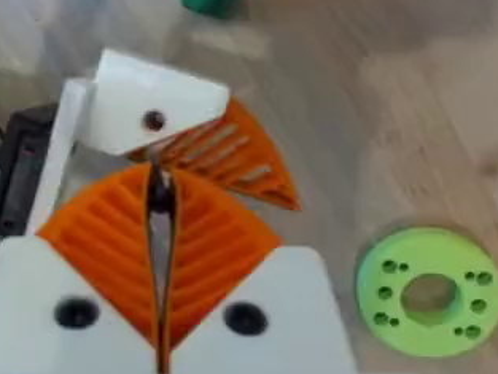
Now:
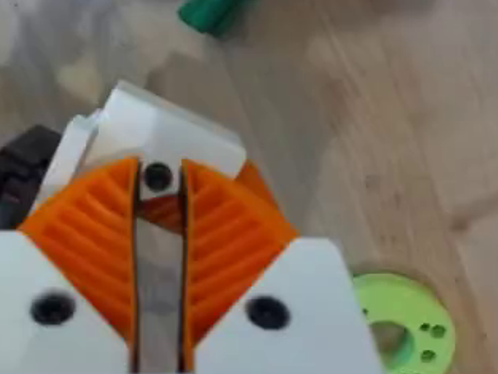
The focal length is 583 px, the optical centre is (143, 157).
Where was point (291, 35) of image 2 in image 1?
[291, 7]
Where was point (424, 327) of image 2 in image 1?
[469, 275]
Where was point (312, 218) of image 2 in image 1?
[337, 180]
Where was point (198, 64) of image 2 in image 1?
[207, 47]
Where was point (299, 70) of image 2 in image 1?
[304, 39]
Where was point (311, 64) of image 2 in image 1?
[313, 31]
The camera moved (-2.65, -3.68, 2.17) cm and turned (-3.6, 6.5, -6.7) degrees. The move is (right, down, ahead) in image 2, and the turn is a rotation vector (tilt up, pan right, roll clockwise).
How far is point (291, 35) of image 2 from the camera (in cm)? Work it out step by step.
Match in image 1: (291, 7)
Lens distortion: small
Without the rotation = (291, 7) rotated by (3.6, -6.5, 6.7) degrees = (243, -14)
Parallax in y = -14 - 35 = -49 px
Pixels from centre = -14 - 157 = -171 px
Depth = (focal length * move down - pixels from centre * move ahead) / parallax = (583 * (-3.68) - (-171) * 2.17) / (-49) = (-2145.44 - (-371.07)) / (-49) = -1774.37 / (-49) = 36.2 cm
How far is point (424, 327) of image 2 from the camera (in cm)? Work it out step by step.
Match in image 1: (469, 275)
Lens distortion: small
Without the rotation = (469, 275) rotated by (3.6, -6.5, 6.7) degrees = (371, 263)
Parallax in y = 263 - 327 = -64 px
Pixels from centre = 263 - 157 = 106 px
Depth = (focal length * move down - pixels from centre * move ahead) / parallax = (583 * (-3.68) - 106 * 2.17) / (-64) = (-2145.44 - 230.02) / (-64) = -2375.46 / (-64) = 37.1 cm
